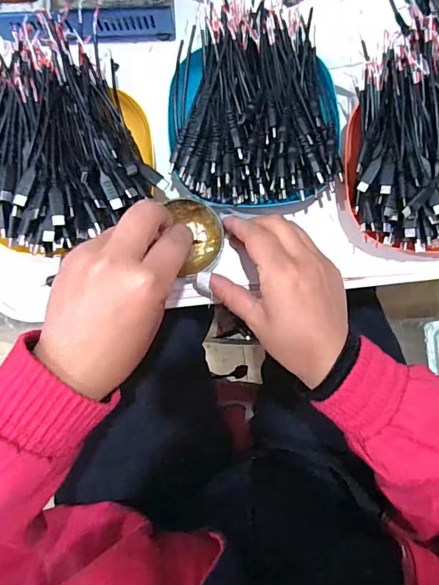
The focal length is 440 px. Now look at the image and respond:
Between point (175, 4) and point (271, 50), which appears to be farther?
point (175, 4)

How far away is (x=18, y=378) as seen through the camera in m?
0.26

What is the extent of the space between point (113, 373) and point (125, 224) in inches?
3.54

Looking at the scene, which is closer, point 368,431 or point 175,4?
point 368,431

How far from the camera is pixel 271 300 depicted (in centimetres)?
30.6

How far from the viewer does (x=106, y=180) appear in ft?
1.08

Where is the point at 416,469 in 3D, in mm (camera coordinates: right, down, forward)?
(136, 122, 301)

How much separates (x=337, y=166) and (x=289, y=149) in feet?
0.15

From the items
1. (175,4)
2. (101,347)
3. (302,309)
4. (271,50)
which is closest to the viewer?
(101,347)

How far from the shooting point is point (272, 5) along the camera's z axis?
1.126 ft

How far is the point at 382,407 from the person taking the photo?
0.991 ft

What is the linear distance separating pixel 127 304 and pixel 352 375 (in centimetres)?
16.4

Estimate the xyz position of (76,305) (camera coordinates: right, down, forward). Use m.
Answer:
(-0.083, 0.007, 0.259)

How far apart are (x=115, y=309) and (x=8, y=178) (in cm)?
15.4

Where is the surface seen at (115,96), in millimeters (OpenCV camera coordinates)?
(-85, -161, 354)

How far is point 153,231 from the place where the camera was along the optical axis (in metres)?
0.27

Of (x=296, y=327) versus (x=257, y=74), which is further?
(x=257, y=74)

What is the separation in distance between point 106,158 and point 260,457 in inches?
12.99

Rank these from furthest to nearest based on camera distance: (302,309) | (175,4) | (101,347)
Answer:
(175,4) > (302,309) > (101,347)

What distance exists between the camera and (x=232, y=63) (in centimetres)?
33.2

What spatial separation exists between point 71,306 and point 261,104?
8.16 inches

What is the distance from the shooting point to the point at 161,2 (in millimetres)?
344

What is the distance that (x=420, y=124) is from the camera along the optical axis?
1.038 ft
